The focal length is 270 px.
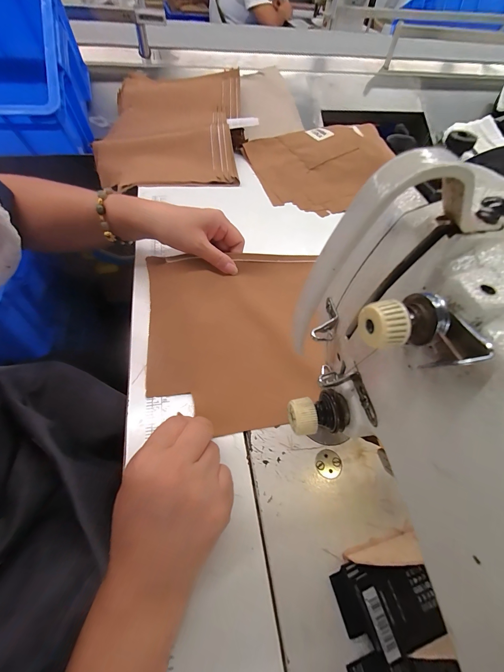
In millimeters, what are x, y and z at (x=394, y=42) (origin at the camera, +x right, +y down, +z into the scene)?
(462, -954, 891)

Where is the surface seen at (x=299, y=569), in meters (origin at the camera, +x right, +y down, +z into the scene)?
(0.038, 0.184, 0.215)

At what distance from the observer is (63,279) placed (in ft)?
2.704

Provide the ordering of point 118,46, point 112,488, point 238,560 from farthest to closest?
point 118,46, point 112,488, point 238,560

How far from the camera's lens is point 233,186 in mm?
512

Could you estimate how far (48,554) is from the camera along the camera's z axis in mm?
314

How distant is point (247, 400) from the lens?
11.33 inches

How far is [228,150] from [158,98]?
1.028 ft

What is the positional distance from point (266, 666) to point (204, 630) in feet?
0.155

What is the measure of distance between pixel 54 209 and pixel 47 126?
29.6 cm

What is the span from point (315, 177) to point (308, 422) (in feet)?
1.694

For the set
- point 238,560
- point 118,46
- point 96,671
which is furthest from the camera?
point 118,46

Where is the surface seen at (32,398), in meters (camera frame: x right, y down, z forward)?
(-0.287, 0.083, 0.360)

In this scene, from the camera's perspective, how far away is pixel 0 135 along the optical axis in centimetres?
49.1

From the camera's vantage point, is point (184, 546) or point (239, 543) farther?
point (239, 543)

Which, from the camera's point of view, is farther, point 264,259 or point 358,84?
point 358,84

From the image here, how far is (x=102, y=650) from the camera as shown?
0.151 m

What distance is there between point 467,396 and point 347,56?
114.9cm

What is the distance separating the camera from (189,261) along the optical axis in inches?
14.12

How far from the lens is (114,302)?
34.59 inches

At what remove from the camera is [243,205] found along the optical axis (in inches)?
19.88

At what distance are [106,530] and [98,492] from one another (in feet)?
0.130
